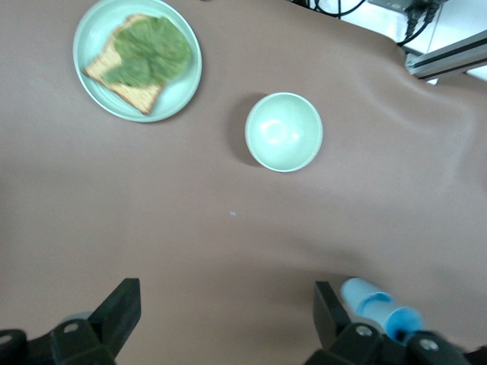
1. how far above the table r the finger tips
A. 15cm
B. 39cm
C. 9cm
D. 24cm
B. 39cm
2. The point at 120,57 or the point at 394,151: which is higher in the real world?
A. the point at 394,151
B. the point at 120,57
B. the point at 120,57
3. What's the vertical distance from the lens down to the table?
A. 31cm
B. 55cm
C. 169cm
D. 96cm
B. 55cm
